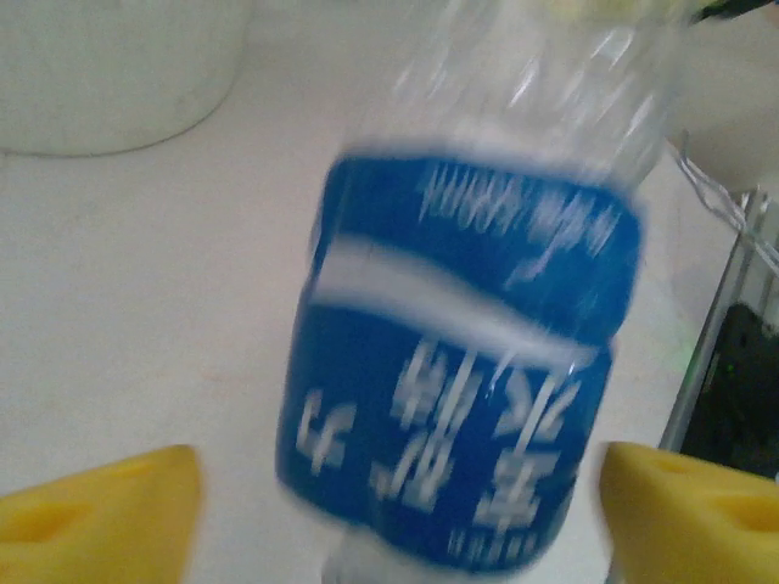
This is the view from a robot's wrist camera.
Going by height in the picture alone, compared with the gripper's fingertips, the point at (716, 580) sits lower.
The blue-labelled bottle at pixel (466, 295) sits 4.1 cm from the gripper's fingertips.
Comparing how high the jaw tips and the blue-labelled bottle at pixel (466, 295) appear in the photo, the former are lower.
